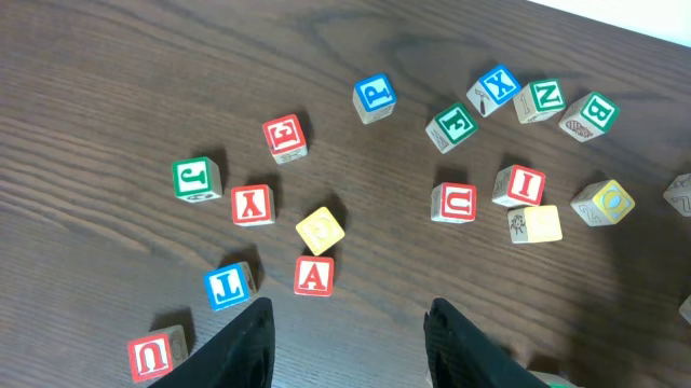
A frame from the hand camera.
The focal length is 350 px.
Query: From the wrist camera's view, which side of the blue-lettered cube at (495, 87) faces toward the gripper: left or right?
Result: left
Query: To hide the blue-lettered cube at (495, 87), which half of the photo should you cover, the left or right?
Result: right
